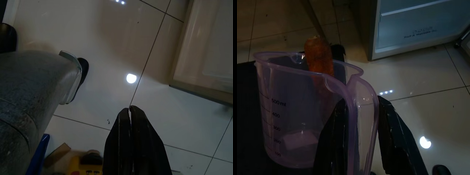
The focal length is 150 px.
The point at 395,98 lies at roughly 0.755 m from the camera.
The point at 256,21 lies at roughly 1.016 m from the camera.
The point at 381,124 lies at roughly 0.084 m from the camera.
The point at 288,46 lies at roughly 0.895 m from the camera.
The point at 330,19 lies at roughly 0.957 m from the camera.
The point at 346,119 lies at roughly 0.078 m from the camera.
Seen from the camera, the point at 339,103 lies at a depth of 0.089 m.
